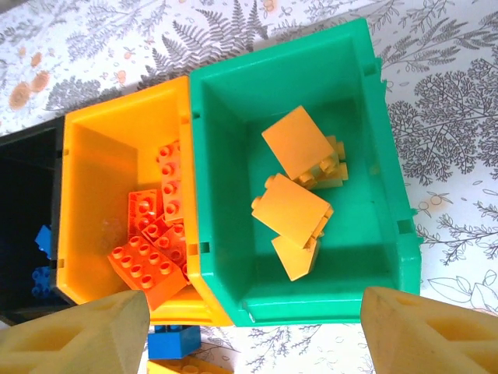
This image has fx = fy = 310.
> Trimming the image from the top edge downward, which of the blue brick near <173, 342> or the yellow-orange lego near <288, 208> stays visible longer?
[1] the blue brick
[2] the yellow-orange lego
1
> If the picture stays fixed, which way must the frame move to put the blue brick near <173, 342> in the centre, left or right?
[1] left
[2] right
1
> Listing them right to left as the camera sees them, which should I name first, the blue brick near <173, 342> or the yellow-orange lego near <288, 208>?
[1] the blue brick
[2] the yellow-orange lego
2
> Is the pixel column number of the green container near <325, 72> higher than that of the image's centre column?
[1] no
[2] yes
2
